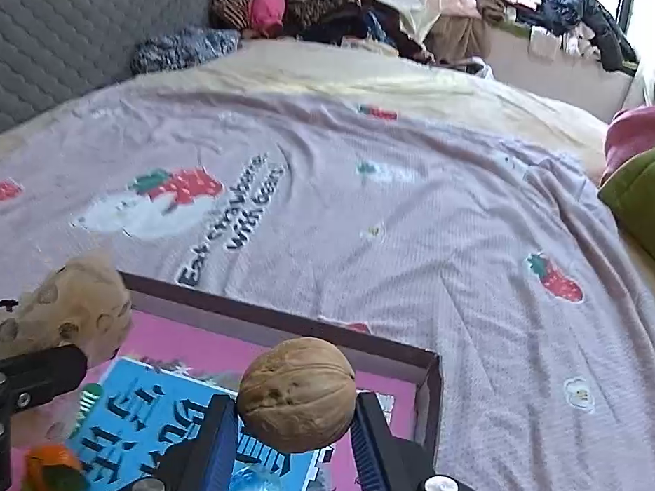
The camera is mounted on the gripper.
1. closer to camera: the walnut or the pink tray? Use a full sentence.
Out of the walnut and the pink tray, closest to the camera is the walnut.
2. How wide is the walnut where the fingers would close on it (meters)? Use a full sentence.
The width across the walnut works out to 0.033 m.
